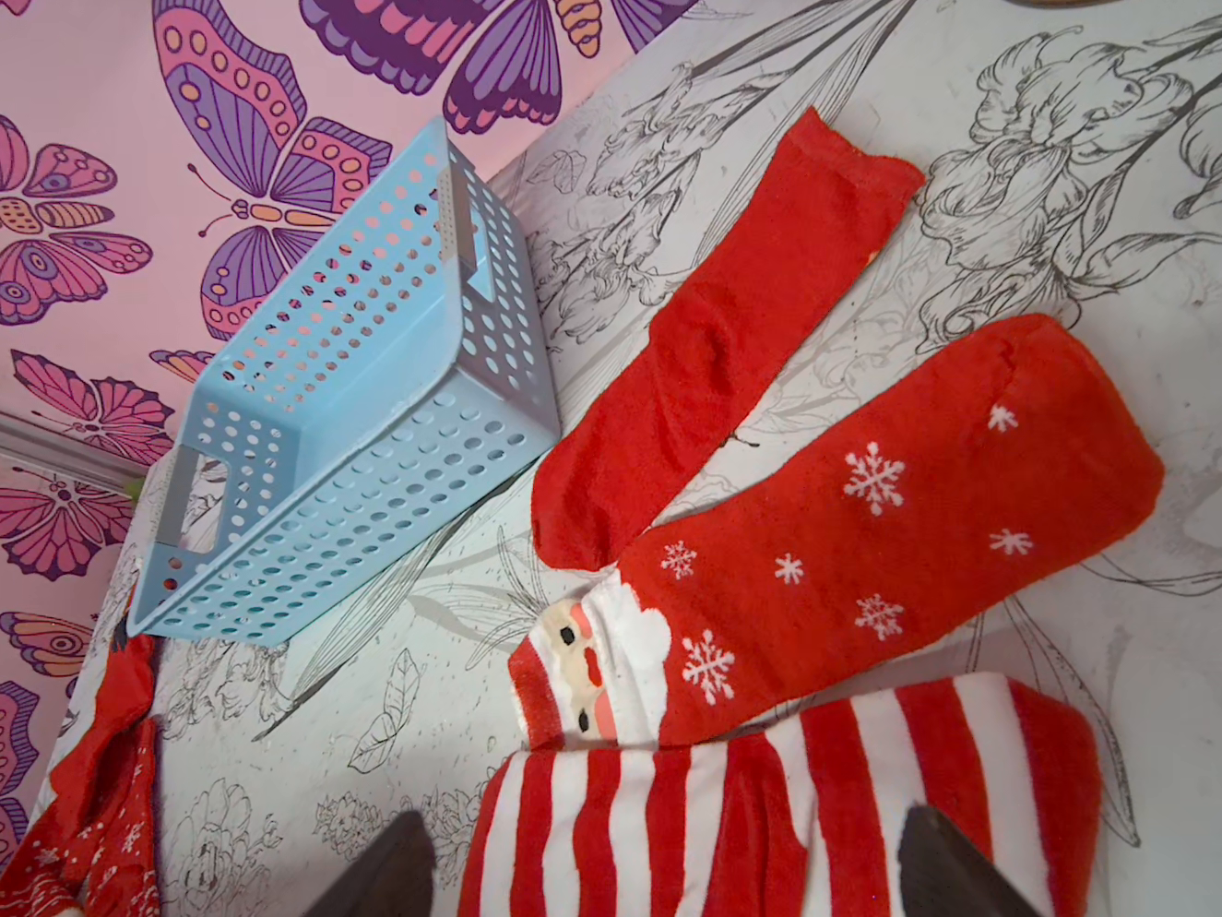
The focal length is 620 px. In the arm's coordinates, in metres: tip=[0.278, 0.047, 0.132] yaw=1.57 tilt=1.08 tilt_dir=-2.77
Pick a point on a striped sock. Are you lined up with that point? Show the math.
Striped sock: at (751, 862)
Going straight down, the gripper lands at: (887, 855)
Gap right in the picture ≈ -0.043 m
Gap up in the picture ≈ -0.002 m
Picture right, in the arm's axes = (cos(yaw), sin(yaw)) = (cos(1.57), sin(1.57)) = (0.001, 1.000)
Picture up, in the arm's axes = (-sin(yaw), cos(yaw)) = (-1.000, 0.001)
Move = gap right × picture right + gap up × picture up = -0.043 × (0.001, 1.000) + (-0.002) × (-1.000, 0.001) = (0.002, -0.043) m
New position = tip + move = (0.278, 0.047) + (0.002, -0.043) = (0.280, 0.004) m
Length of the move = √(0.002² + (-0.043)²) = 0.043 m
Lined up (within 0.02 m)? 0.043 ≥ 0.02, so no
